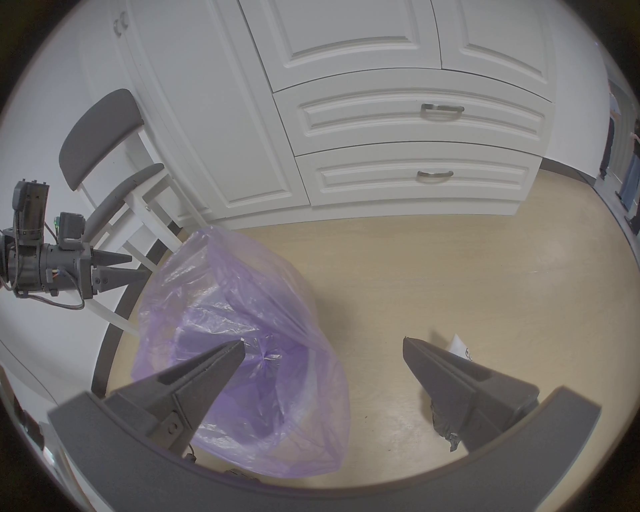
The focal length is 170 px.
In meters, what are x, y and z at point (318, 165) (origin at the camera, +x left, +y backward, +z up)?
(0.004, -0.467, 0.266)

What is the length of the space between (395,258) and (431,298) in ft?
0.497

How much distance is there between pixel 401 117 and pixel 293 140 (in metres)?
0.283

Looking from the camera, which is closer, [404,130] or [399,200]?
[404,130]

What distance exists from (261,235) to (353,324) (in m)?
0.508

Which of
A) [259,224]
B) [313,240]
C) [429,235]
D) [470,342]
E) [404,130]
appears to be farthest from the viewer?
[259,224]

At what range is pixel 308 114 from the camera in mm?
353

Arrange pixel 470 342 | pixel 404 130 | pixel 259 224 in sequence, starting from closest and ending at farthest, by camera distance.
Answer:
pixel 470 342 → pixel 404 130 → pixel 259 224

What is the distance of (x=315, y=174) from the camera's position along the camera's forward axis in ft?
1.615

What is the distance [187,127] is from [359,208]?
637 millimetres

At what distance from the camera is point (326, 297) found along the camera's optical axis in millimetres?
454

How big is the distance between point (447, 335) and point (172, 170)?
1.033m

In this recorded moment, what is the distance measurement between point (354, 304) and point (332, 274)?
114mm

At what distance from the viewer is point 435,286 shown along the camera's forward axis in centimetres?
39.1

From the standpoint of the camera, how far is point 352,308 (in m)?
0.417

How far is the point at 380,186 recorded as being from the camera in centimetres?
48.7

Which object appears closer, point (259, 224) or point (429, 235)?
point (429, 235)

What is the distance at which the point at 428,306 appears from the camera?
0.366m

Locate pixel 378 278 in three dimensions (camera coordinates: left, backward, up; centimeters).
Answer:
(-15.9, -44.9, -5.9)

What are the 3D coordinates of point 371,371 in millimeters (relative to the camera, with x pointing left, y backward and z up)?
(-109, -316, -241)

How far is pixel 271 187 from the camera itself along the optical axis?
1.818ft

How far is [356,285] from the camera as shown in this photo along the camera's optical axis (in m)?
0.455

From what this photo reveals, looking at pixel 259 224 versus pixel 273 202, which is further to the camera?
pixel 259 224
